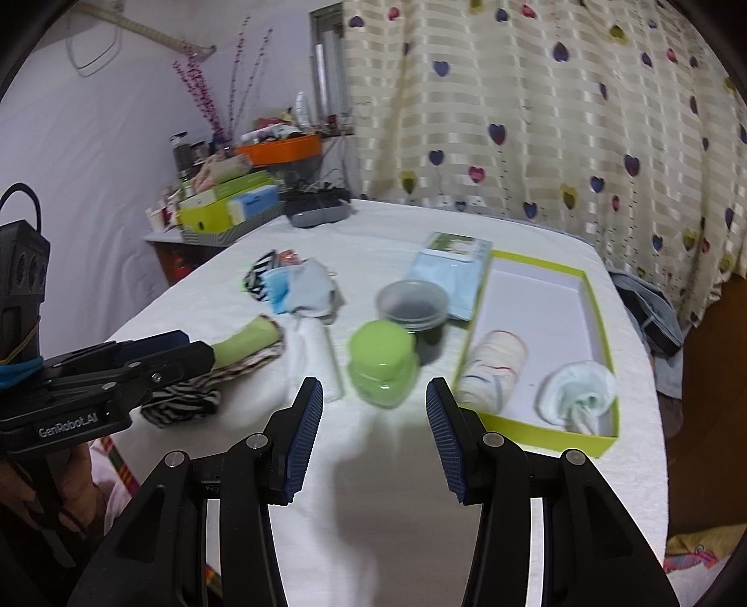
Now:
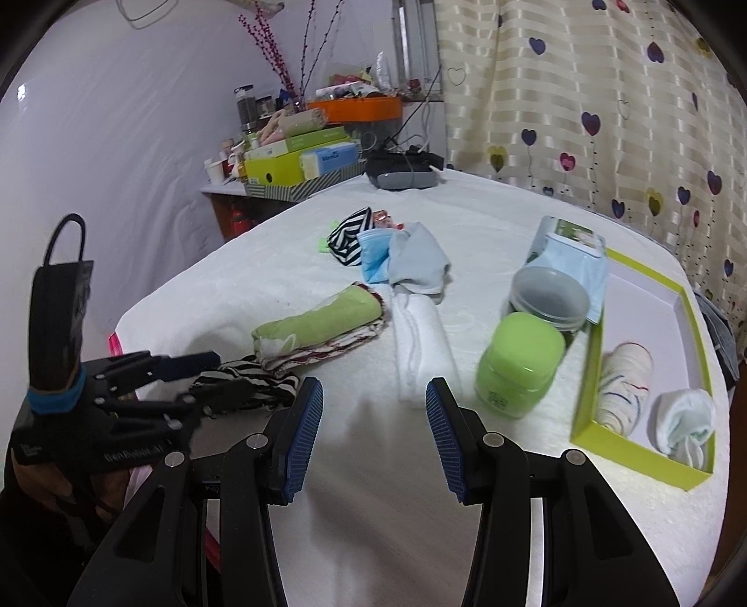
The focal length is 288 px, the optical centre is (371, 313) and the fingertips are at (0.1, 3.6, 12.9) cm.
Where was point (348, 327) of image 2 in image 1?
[253, 350]
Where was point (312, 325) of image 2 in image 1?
[226, 350]
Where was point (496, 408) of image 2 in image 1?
[366, 399]
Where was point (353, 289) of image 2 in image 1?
[258, 319]
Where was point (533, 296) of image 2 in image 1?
[392, 306]
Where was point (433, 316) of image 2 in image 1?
[320, 334]
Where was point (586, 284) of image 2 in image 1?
[456, 288]
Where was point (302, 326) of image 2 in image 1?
[219, 351]
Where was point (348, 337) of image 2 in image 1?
[254, 358]
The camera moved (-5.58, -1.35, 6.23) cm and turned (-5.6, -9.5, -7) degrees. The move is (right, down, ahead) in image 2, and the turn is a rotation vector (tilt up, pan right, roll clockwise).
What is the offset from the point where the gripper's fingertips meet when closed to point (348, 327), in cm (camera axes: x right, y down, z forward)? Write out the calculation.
Match in image 1: (253, 350)
Lens distortion: too large to triangulate
Depth: about 22.4 cm
Right of the camera = (x - centre x) * depth / focal length = (348 - 371) * 22.4 / 288 = -1.8 cm
Down from the camera = (y - centre y) * depth / focal length = (327 - 313) * 22.4 / 288 = 1.1 cm
Offset = (right, down, depth) - fingertips = (-1.8, 1.1, 22.4) - (0.1, 3.6, 12.9) = (-1.9, -2.5, 9.5) cm
Between the fingers? no
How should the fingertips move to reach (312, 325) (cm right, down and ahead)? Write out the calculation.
Match in image 1: (226, 350)
Lens distortion: too large to triangulate
Depth: about 21.1 cm
Right of the camera = (x - centre x) * depth / focal length = (312 - 371) * 21.1 / 288 = -4.3 cm
Down from the camera = (y - centre y) * depth / focal length = (325 - 313) * 21.1 / 288 = 0.9 cm
Offset = (right, down, depth) - fingertips = (-4.3, 0.9, 21.1) - (0.1, 3.6, 12.9) = (-4.4, -2.7, 8.2) cm
Between the fingers? no
